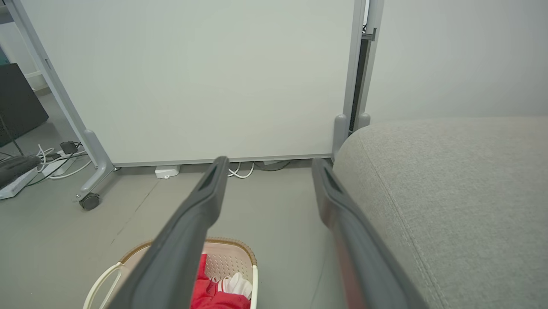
[request] Say the depth of the spot at x=292, y=37. Answer in cm.
[reply] 59.3 cm
[request] What's the camera depth reading for the basket at x=231, y=253, in cm?
[reply] 45.0 cm
[request] Let me know the depth of the spot at x=347, y=114. Answer in cm.
[reply] 72.3 cm
